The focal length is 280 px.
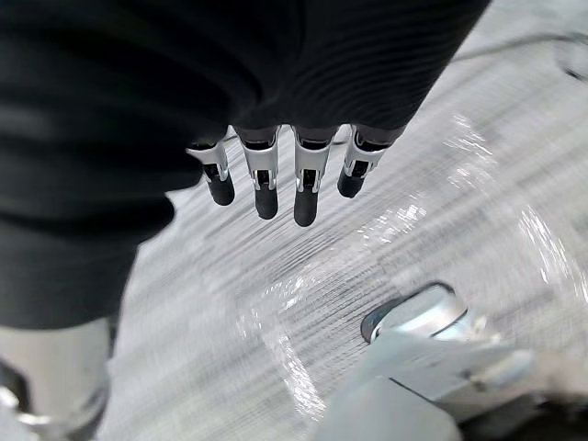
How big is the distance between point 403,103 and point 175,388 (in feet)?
2.69

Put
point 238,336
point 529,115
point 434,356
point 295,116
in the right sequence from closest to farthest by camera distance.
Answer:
point 295,116
point 434,356
point 529,115
point 238,336

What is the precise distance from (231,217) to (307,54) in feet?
2.17

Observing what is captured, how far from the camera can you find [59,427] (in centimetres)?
9.7

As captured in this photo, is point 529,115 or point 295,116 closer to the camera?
point 295,116

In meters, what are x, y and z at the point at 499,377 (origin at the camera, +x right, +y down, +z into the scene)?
(0.151, 0.102, 0.193)

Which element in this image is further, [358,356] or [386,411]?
[358,356]

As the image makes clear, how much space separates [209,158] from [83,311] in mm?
107

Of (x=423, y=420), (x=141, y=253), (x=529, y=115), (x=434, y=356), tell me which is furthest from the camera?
(x=141, y=253)

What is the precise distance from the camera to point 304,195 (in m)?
0.16

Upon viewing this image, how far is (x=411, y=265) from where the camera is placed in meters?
0.53

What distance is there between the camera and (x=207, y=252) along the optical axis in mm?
710

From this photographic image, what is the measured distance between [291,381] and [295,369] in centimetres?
2.7

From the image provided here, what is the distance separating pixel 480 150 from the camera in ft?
1.67

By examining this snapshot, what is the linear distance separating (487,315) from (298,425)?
42.5cm

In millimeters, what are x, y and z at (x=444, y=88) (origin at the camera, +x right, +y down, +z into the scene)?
(313, -285, 543)

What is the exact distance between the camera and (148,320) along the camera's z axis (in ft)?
2.49

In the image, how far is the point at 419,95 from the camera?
0.07 metres

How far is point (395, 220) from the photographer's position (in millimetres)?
546

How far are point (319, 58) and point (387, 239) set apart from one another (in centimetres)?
53.7

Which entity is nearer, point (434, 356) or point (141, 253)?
point (434, 356)

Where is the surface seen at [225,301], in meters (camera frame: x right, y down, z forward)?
(-0.147, 0.169, 0.672)

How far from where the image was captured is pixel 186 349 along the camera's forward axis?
2.296ft
